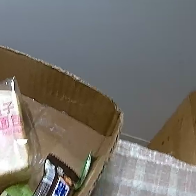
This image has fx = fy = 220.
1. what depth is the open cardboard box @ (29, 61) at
I'd say 9.2 inches.
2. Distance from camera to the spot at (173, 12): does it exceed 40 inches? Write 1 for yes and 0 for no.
0
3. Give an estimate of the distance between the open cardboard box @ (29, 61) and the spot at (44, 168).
I'd say 4.6 inches.
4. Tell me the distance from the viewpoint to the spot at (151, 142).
38.9 inches.
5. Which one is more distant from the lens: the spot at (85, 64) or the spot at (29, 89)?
The spot at (85, 64) is more distant.
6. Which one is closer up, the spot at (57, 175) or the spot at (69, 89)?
The spot at (57, 175) is closer.
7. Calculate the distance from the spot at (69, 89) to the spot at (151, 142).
They're about 32.7 inches apart.
